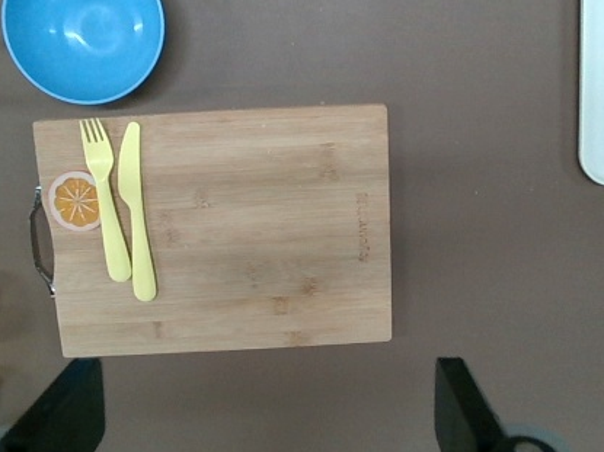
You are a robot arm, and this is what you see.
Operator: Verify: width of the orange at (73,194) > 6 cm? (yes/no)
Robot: no
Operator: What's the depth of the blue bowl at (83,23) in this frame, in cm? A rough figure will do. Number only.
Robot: 50
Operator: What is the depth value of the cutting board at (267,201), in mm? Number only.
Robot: 536
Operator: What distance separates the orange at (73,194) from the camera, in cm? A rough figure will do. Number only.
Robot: 53
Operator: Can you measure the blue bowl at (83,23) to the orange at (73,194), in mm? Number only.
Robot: 157
